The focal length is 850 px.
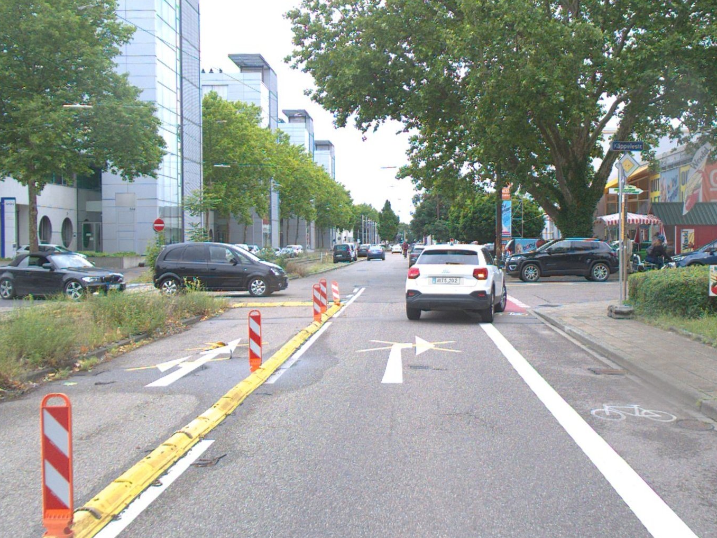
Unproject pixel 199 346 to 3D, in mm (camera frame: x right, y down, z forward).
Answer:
(-2594, 1198, 14178)

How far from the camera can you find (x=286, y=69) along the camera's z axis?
39339mm

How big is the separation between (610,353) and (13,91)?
51088 mm

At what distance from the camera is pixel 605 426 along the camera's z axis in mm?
7535

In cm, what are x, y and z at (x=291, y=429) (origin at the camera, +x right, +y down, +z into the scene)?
(-57, 132, 746)

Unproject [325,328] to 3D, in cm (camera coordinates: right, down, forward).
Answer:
(-61, 107, 1643)

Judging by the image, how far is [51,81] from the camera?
164 ft

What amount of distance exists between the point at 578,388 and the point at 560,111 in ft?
76.4

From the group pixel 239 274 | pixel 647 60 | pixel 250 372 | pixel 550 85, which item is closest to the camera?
pixel 250 372

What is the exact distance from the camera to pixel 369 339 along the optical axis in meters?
14.3

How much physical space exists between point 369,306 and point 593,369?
11.0 meters

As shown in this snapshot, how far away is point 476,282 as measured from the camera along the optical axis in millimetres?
16538

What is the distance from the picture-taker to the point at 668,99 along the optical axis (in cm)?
3628

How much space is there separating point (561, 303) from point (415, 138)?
2548 cm

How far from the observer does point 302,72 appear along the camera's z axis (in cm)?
3911

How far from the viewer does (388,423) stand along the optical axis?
25.1 ft

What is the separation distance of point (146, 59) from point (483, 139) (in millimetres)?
44144

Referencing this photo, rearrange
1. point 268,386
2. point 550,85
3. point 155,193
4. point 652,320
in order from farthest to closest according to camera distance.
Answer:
1. point 155,193
2. point 550,85
3. point 652,320
4. point 268,386

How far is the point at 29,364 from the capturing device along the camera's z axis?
1070 cm

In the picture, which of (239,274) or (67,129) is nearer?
(239,274)

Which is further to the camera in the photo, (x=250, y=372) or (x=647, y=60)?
(x=647, y=60)

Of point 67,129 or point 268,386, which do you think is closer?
point 268,386

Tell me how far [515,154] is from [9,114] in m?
28.6
